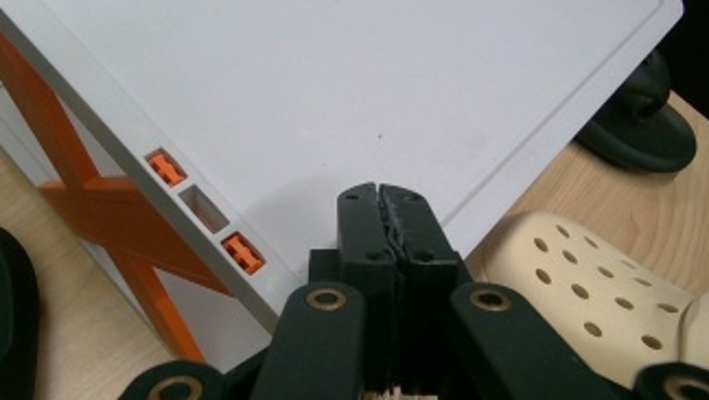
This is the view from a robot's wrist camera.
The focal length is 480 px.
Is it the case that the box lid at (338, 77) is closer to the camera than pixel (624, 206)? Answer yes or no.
Yes.
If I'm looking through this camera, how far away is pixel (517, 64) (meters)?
I'd say 0.168 meters.
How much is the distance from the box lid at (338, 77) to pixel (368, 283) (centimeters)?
It's about 8.0 centimeters.
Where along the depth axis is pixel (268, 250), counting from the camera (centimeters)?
That's 10.3 centimeters.
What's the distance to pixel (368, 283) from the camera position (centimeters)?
7.7 centimeters.
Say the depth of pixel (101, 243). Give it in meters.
It's roughly 0.195 meters from the lens.
